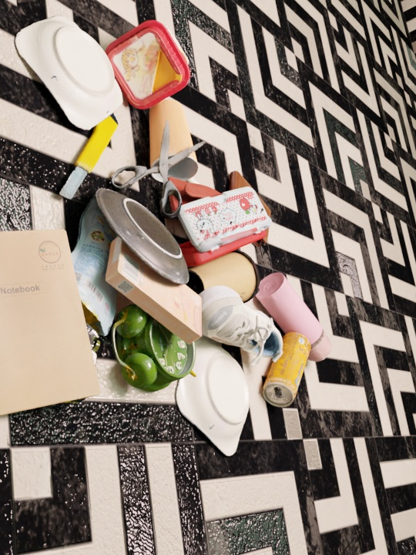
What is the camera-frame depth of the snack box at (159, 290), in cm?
95.6
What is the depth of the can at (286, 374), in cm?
127.1
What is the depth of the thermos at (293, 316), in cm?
135.5
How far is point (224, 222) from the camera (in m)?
1.10
